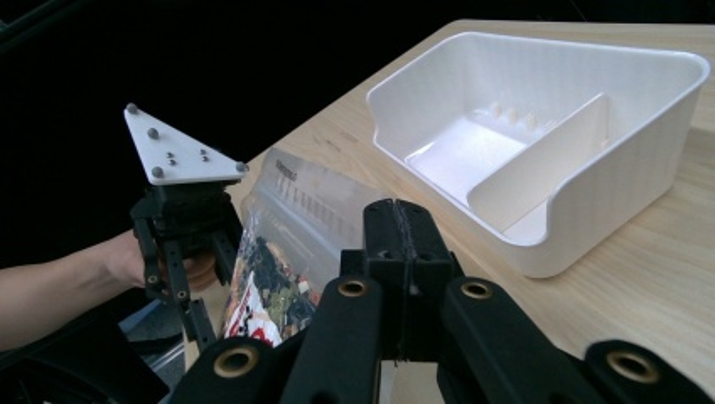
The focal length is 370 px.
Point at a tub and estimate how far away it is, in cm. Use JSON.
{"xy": [639, 127], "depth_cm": 18.9}
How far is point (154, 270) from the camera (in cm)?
25.3
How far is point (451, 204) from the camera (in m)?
0.275
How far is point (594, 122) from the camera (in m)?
0.271
